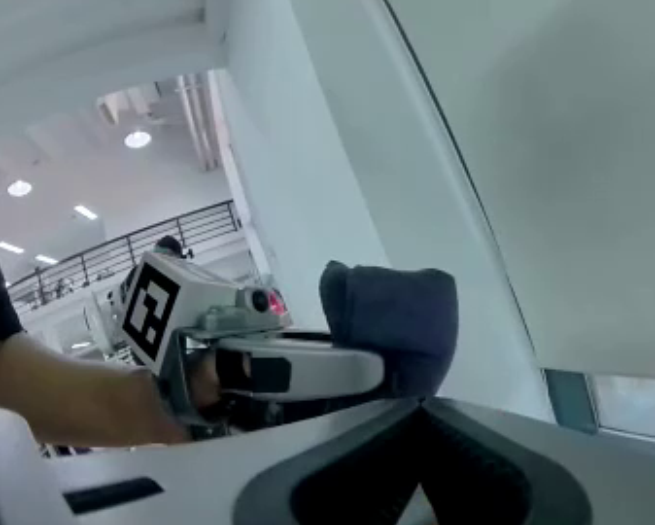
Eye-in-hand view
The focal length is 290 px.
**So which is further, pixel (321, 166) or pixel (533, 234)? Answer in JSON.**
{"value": "pixel (321, 166)"}

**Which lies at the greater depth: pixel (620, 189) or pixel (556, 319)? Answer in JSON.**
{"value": "pixel (556, 319)"}

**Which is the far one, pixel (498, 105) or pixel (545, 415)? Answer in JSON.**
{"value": "pixel (545, 415)"}

